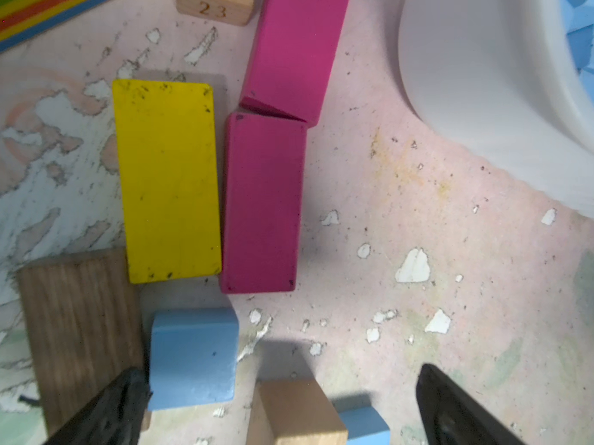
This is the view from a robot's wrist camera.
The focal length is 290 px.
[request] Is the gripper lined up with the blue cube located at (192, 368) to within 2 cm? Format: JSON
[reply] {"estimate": false}
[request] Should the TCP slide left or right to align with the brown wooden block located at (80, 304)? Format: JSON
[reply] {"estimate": "left"}
